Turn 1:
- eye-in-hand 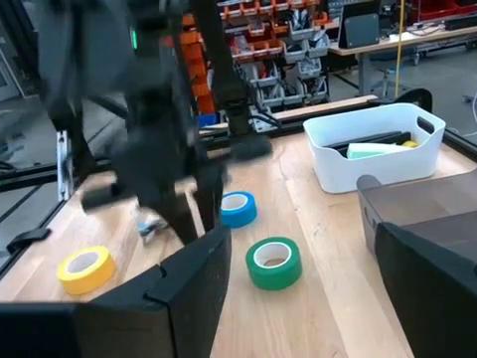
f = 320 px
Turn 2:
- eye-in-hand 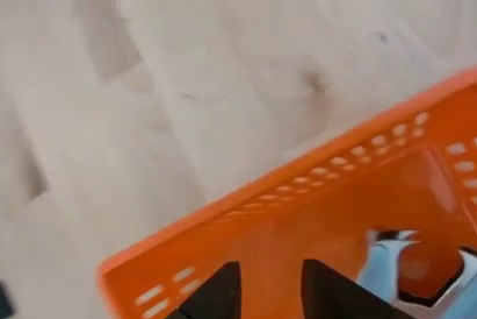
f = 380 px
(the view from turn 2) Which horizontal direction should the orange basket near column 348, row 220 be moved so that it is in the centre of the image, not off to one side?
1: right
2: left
2
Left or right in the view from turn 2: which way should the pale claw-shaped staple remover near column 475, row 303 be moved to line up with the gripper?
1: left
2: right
1
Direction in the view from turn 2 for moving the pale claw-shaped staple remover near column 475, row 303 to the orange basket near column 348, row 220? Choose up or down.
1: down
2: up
2
